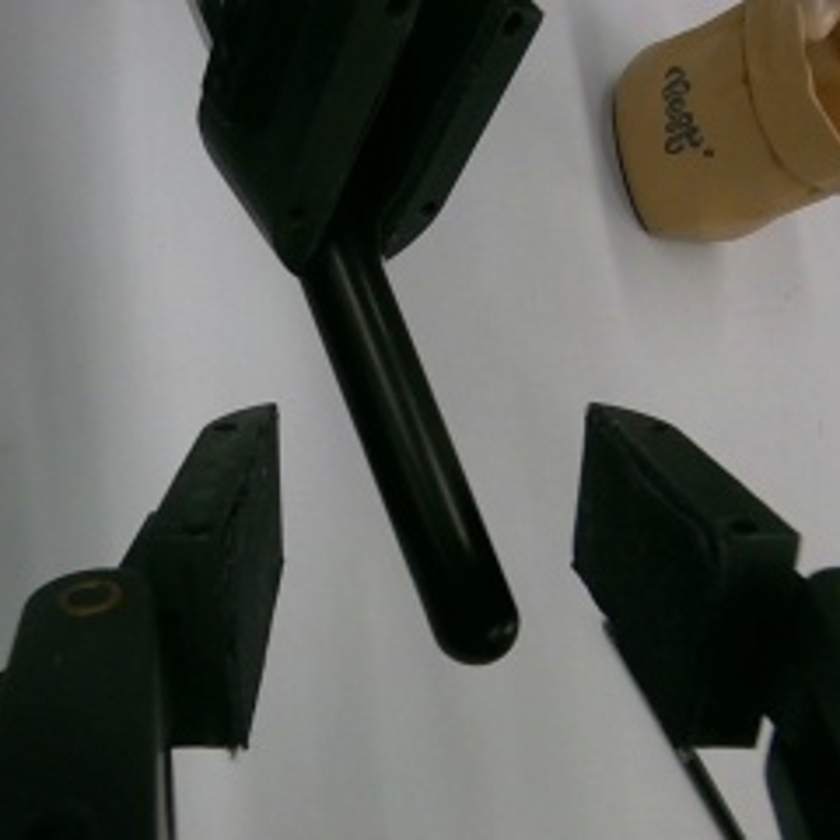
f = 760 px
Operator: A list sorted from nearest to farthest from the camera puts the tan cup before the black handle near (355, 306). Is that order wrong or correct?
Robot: Wrong
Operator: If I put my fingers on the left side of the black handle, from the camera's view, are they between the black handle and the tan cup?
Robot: No
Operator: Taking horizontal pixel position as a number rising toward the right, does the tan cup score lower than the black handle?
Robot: No
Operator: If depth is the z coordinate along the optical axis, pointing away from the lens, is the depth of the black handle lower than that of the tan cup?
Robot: Yes
